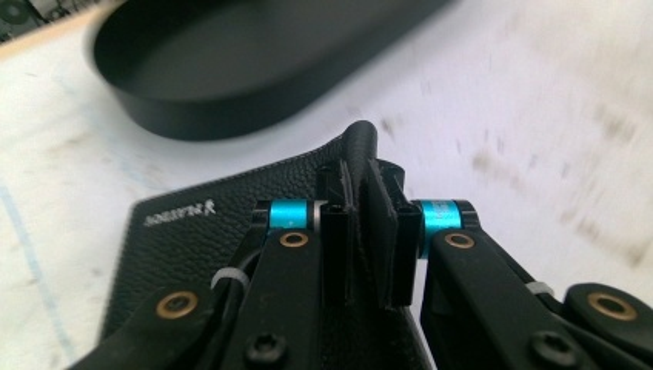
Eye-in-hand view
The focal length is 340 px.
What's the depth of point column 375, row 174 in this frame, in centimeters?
Depth: 10.0 centimeters.
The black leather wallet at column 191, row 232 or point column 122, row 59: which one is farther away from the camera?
It would be point column 122, row 59.
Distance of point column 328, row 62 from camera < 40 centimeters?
yes
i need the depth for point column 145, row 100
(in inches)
That's 6.4 inches.
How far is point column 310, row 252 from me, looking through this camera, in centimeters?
Close to 7.1 centimeters.
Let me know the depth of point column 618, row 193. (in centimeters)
15.0 centimeters or so.
